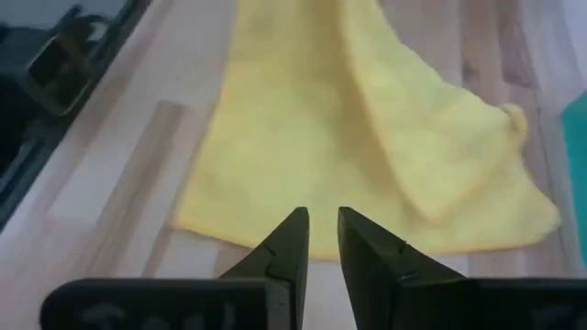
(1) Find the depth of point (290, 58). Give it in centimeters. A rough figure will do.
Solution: 27 centimeters
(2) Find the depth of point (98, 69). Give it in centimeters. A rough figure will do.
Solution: 25 centimeters
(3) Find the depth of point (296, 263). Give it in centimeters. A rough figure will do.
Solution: 6 centimeters
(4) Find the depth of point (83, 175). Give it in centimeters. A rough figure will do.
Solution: 21 centimeters
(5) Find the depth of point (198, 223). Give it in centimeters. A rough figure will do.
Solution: 21 centimeters
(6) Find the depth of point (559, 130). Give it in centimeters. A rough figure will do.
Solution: 28 centimeters
